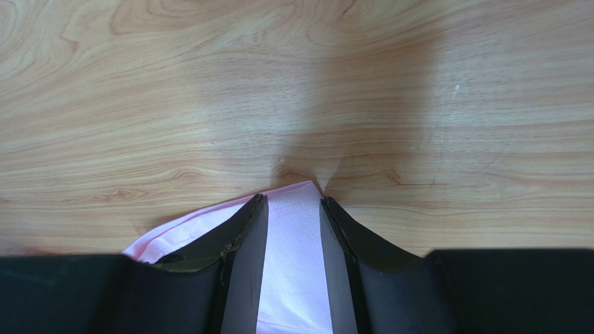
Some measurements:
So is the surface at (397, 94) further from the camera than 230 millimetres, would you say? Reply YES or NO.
NO

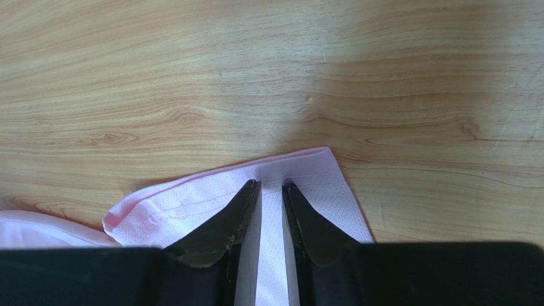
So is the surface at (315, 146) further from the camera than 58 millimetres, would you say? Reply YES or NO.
YES

